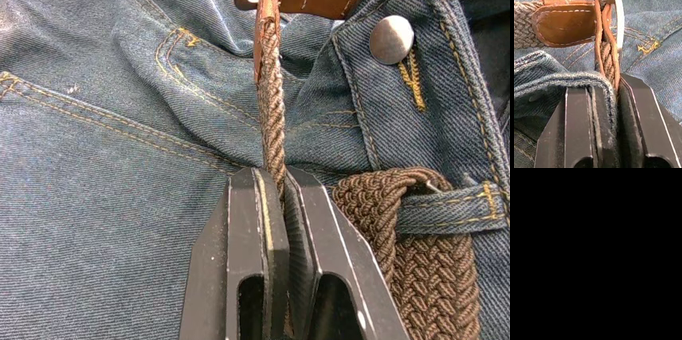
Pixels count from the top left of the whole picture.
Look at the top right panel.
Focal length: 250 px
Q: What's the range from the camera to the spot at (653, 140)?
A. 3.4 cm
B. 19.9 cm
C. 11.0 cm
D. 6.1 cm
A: D
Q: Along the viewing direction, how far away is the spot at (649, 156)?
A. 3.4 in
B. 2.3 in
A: B
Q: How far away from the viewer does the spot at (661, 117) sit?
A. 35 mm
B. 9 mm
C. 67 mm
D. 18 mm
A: C
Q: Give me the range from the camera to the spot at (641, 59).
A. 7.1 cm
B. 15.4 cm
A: B
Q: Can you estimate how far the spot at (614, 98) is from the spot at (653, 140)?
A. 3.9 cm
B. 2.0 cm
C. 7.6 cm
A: B
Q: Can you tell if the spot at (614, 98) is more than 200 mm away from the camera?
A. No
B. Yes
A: A
